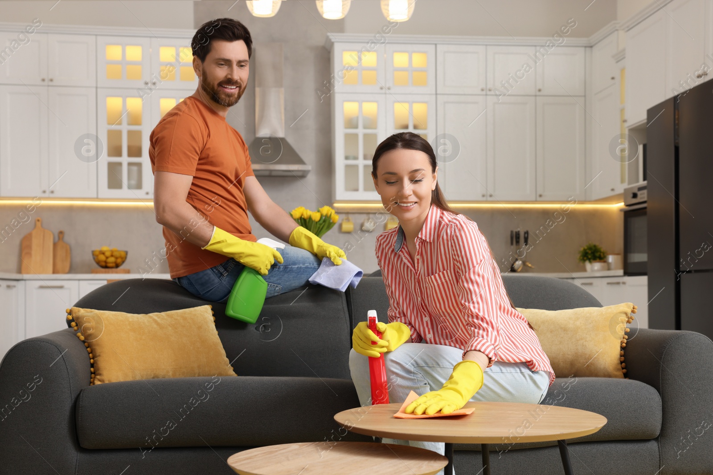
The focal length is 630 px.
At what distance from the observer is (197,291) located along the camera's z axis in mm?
2287

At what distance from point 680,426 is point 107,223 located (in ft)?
15.0

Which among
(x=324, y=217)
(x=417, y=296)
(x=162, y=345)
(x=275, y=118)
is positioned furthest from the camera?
(x=275, y=118)

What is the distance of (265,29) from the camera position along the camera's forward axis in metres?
5.46

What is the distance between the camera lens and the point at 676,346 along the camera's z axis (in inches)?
74.6

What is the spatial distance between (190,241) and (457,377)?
1.19 metres

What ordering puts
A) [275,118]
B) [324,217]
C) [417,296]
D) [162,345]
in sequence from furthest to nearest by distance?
[275,118]
[324,217]
[162,345]
[417,296]

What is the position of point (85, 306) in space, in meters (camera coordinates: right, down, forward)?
(-0.98, 0.25, 2.27)

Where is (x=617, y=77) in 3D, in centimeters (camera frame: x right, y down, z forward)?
(206, -126, 494)

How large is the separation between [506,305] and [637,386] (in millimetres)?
562

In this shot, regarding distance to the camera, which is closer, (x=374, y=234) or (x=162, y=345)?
(x=162, y=345)

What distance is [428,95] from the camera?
5238 mm

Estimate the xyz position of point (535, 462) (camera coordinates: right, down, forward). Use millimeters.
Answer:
(504, 633, 1769)

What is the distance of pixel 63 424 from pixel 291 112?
403 centimetres

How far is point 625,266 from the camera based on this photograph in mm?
4418

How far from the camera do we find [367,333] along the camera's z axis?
4.74ft

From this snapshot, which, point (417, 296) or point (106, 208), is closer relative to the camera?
point (417, 296)

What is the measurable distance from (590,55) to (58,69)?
4370 millimetres

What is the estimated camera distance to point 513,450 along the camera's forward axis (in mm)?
1763

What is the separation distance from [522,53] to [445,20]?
0.79 meters

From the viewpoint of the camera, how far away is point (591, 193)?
5.35m

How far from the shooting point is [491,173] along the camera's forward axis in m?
5.29

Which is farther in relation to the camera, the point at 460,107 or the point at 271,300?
the point at 460,107
